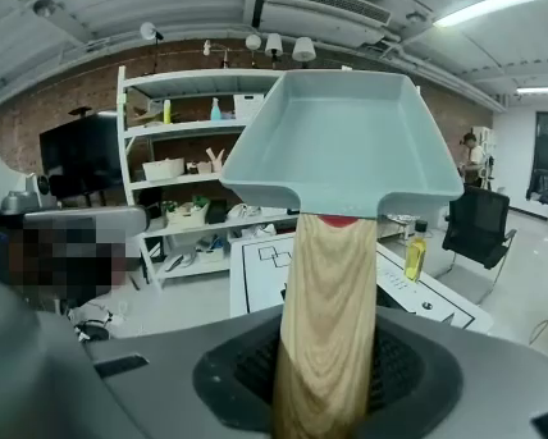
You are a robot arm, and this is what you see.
Which is the far one, the spot at <338, 146> or the point at <191, 231>?

That's the point at <191, 231>.

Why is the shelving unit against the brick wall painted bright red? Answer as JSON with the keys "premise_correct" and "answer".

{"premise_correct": false, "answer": "The shelving unit against the brick wall is white, not bright red."}

In terms of distance from the camera, does the point at <288, 49> exceed the point at <341, 156>? Yes or no?

Yes

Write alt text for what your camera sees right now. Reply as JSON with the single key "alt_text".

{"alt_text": "Wide-angle view of a workshop room with a pale blue-green dustpan-like scoop and a wood-grain piece in the foreground, a white table behind them, and white shelves against a brick wall."}

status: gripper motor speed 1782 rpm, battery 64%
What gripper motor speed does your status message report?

The reported gripper motor speed is 1782 rpm.

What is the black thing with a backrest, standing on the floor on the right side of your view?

An office chair

From this vantage point, how far off is the point at <347, 42>? No need to be exact.

Maybe 1.8 meters.

In this picture, how far from the camera is the point at <501, 140>? No need to be exact.

About 2.3 meters from the camera.

